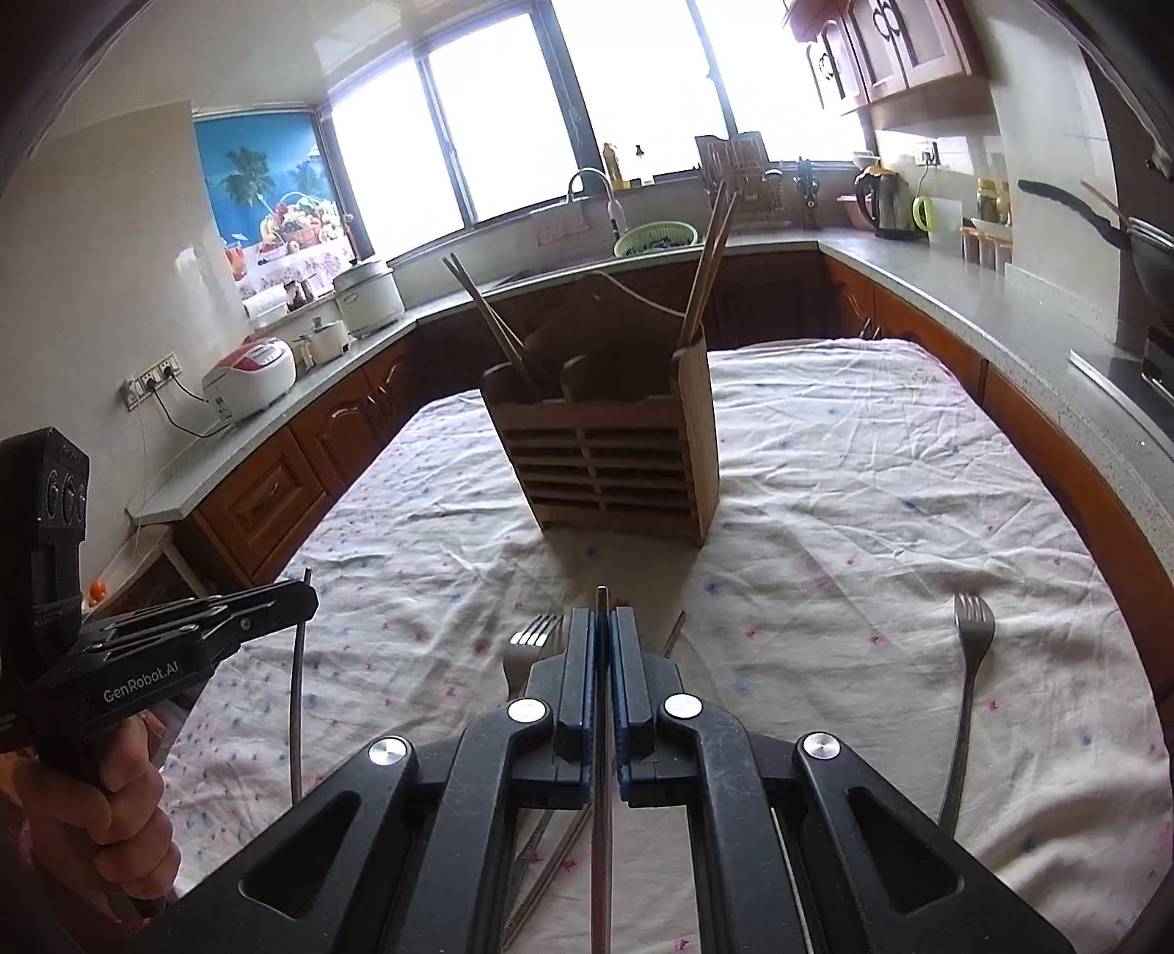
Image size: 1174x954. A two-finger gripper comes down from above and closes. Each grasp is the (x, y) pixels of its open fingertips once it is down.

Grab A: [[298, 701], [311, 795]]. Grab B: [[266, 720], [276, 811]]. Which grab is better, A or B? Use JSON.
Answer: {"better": "A", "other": "misses"}

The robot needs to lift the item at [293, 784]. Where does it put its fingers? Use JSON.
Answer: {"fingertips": [[285, 728], [321, 746]]}

